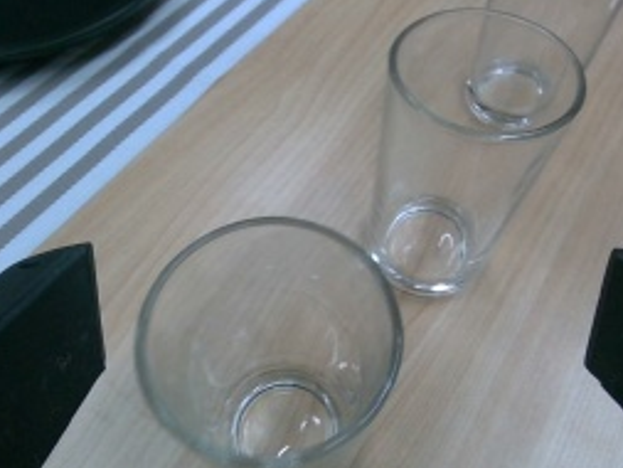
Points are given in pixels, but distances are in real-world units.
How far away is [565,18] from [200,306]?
0.213 m

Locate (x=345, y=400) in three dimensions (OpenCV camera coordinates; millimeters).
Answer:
(13, 65, 208)

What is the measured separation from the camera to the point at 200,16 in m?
0.370

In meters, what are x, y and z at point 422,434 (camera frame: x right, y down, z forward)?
(0.046, 0.083, 0.219)

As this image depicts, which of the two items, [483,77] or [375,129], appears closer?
[483,77]

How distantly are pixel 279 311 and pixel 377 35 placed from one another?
9.49 inches

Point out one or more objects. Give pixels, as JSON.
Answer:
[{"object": "clear empty glass", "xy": [267, 363]}]

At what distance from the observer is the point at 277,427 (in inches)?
8.45

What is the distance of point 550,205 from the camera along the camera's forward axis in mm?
284

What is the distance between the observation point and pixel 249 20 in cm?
36.8

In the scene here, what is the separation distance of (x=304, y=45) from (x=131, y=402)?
247mm

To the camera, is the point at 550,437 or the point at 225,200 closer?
the point at 550,437

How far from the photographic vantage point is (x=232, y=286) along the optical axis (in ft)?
0.567

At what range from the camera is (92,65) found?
13.43 inches

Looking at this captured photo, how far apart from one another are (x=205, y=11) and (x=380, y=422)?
297mm

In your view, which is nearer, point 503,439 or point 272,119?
point 503,439

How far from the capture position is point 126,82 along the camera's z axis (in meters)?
0.333

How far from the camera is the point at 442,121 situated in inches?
6.47
